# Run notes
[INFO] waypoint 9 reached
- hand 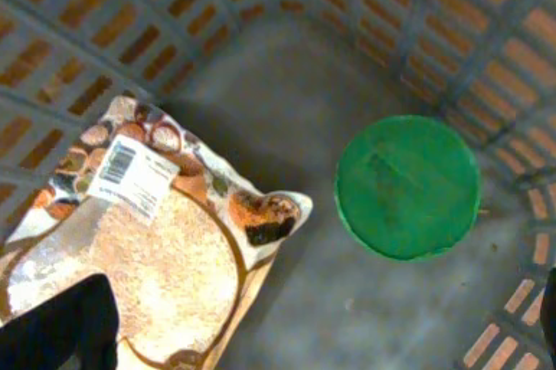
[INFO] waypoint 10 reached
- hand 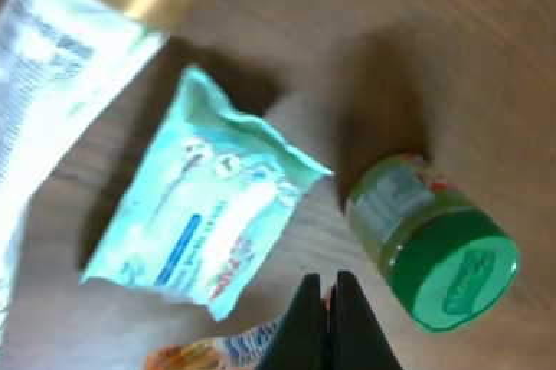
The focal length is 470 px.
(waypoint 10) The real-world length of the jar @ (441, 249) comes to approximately 101 millimeters.
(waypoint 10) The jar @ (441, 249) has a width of 62 millimeters.
